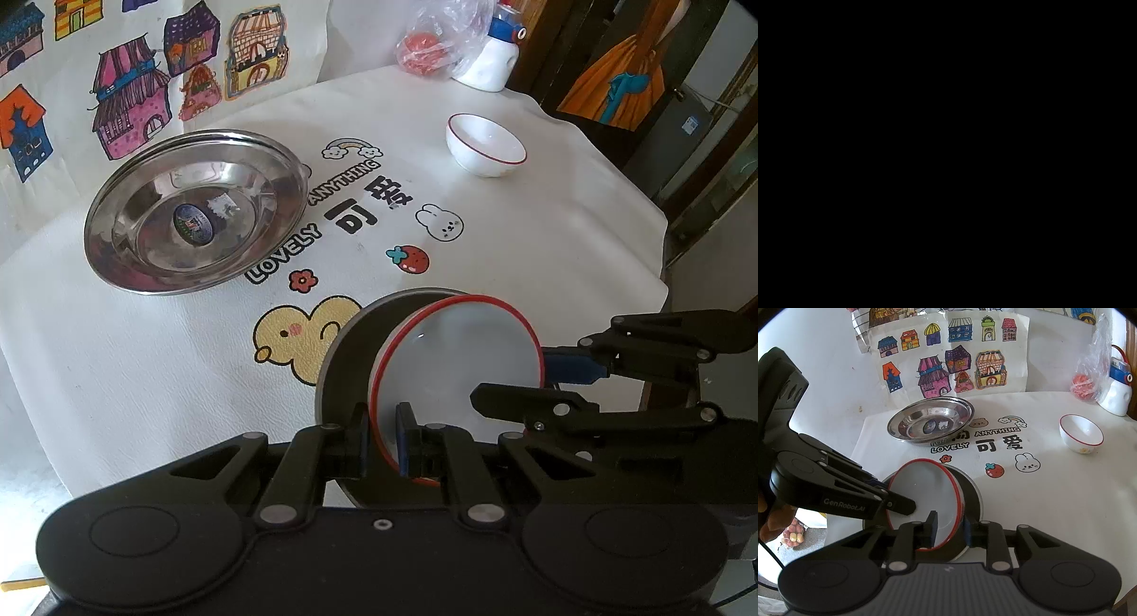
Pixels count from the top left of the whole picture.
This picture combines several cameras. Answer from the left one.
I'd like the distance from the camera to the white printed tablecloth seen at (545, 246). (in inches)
12
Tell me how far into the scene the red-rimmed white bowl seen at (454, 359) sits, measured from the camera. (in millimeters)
162
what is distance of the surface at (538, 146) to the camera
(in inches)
16
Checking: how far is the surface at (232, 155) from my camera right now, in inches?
10
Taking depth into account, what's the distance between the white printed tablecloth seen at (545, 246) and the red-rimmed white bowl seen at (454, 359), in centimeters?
21
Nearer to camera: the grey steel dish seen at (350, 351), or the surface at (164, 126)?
grey steel dish seen at (350, 351)
